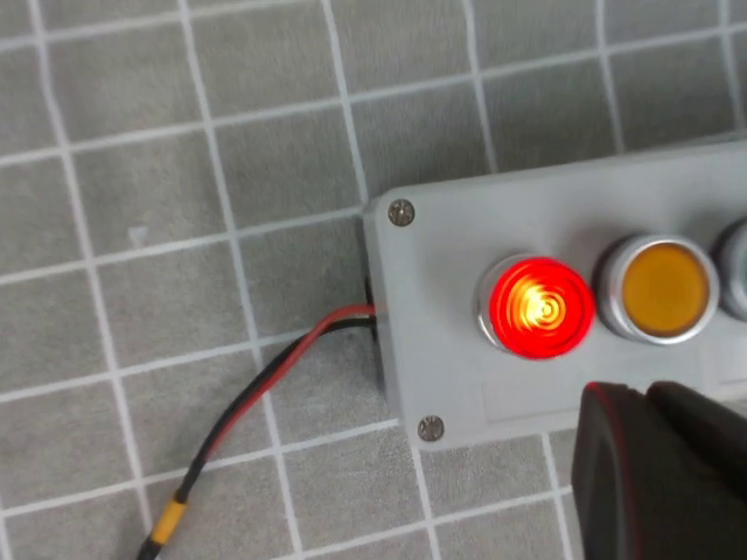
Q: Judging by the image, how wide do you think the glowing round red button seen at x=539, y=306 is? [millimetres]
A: roughly 24 millimetres
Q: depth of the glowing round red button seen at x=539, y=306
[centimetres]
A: roughly 16.9 centimetres
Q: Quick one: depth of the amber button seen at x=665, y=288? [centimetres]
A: roughly 17.8 centimetres
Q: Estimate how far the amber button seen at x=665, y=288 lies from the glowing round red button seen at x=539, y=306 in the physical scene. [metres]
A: roughly 0.035 metres
